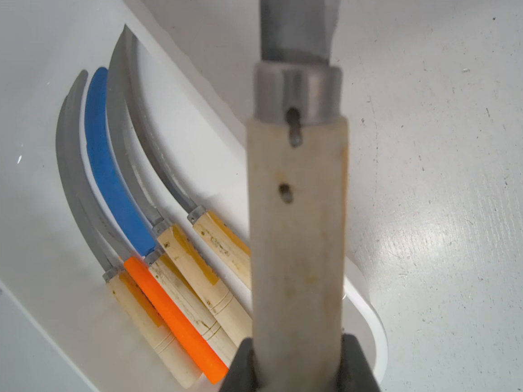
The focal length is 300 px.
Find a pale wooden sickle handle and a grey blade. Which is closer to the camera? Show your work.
Pale wooden sickle handle: pixel (127, 292), depth ≈ 29.6 cm
Grey blade: pixel (150, 147), depth ≈ 26.2 cm
Compare the depths: 26.2 < 29.6
Closer to the camera: grey blade
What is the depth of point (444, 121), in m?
0.209
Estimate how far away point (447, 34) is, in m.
0.196
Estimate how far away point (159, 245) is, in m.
0.286
